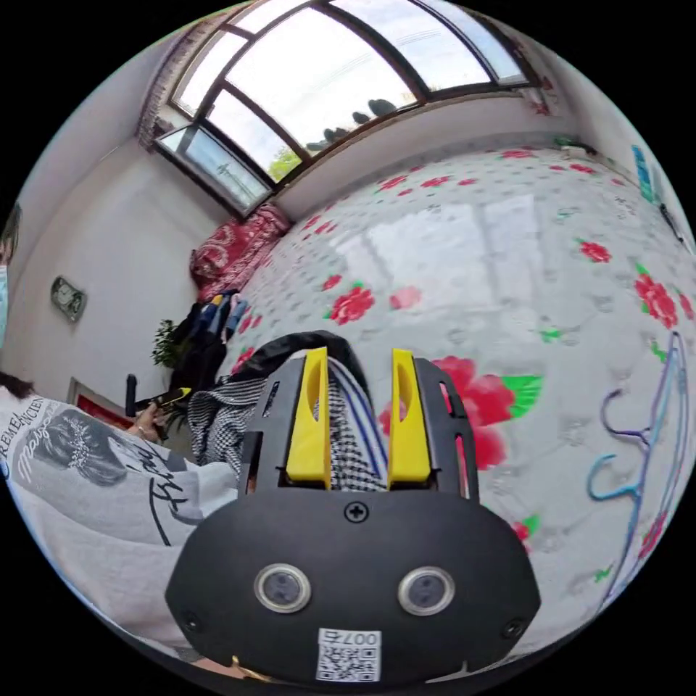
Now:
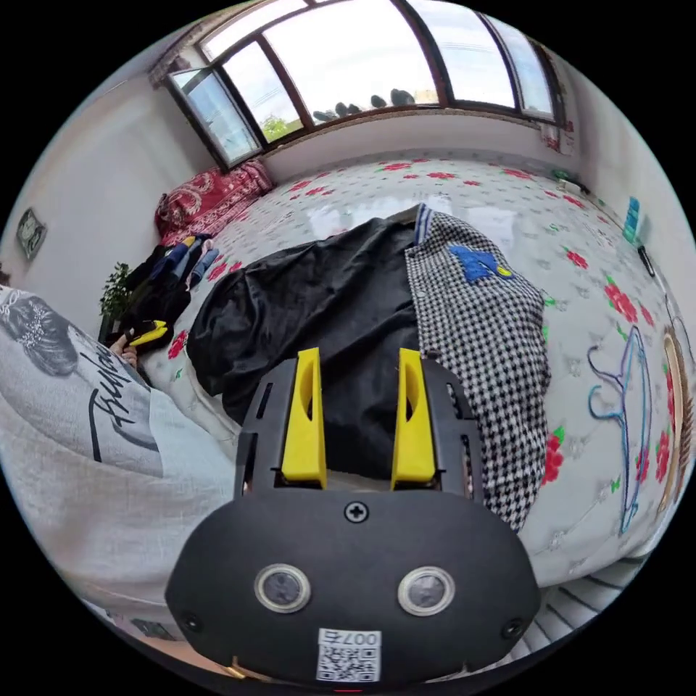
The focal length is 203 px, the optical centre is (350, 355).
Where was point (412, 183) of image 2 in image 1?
[404, 200]
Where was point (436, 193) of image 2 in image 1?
[426, 208]
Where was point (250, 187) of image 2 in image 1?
[269, 231]
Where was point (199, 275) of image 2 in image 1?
[232, 328]
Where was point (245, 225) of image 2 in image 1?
[268, 271]
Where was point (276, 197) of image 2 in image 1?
[293, 237]
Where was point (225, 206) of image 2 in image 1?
[250, 253]
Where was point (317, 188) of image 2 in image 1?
[324, 223]
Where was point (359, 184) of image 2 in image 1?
[358, 213]
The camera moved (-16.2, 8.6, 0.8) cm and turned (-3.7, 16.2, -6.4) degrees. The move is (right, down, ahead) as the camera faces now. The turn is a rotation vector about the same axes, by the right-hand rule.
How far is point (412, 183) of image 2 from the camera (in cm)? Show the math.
Match in image 1: (404, 200)
Lens distortion: too large to triangulate
Estimated depth ≈ 66.8 cm
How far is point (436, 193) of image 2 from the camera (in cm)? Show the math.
Match in image 1: (426, 208)
Lens distortion: too large to triangulate
Estimated depth ≈ 57.0 cm
